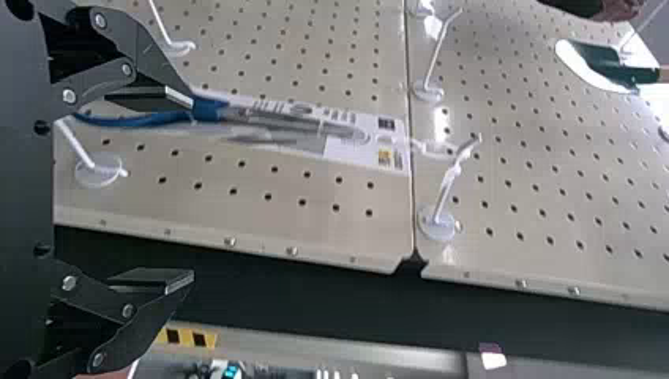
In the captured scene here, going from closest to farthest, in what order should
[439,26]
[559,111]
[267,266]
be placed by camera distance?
[267,266] < [559,111] < [439,26]

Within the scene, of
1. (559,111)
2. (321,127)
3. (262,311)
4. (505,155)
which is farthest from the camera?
(559,111)

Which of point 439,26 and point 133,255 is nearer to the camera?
point 133,255

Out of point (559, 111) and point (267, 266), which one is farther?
point (559, 111)

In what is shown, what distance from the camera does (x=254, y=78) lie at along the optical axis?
1.187 feet

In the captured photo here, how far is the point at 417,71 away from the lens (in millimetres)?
412

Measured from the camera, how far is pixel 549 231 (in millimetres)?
312

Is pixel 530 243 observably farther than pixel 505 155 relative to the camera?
No

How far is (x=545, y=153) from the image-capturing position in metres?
0.368

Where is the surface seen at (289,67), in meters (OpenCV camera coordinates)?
(-0.056, -0.134, 0.380)

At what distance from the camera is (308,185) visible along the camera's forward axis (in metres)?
0.299

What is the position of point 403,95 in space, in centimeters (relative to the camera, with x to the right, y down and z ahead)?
(7.1, -10.4, 38.4)

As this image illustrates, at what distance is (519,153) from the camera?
362 millimetres

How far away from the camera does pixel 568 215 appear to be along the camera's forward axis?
1.072 ft

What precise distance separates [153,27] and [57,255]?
0.258 metres

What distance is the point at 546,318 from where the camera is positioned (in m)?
0.294

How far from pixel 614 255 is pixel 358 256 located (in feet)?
0.774

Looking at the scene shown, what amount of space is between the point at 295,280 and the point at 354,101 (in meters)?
0.194

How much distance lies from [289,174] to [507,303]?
0.221 meters

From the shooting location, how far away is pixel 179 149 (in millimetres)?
298

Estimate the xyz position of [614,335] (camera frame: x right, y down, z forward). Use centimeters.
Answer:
(23.8, 12.8, 29.4)

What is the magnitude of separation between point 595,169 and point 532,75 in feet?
0.505
